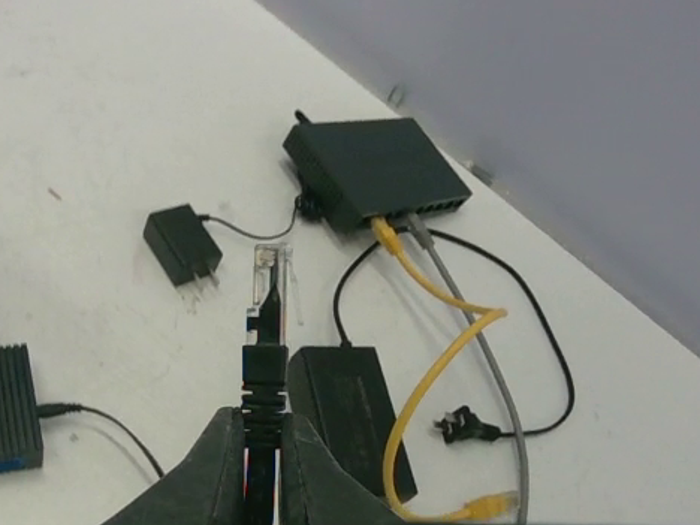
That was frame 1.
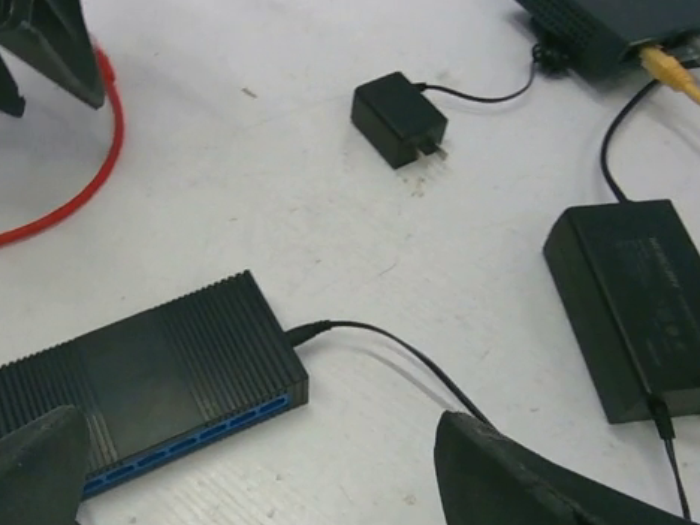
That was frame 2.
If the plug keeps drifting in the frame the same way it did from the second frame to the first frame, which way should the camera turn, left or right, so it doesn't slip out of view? left
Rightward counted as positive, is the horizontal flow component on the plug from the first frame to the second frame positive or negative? positive
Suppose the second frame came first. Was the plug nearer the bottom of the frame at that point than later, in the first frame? no
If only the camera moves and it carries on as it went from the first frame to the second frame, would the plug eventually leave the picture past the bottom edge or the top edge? the top edge
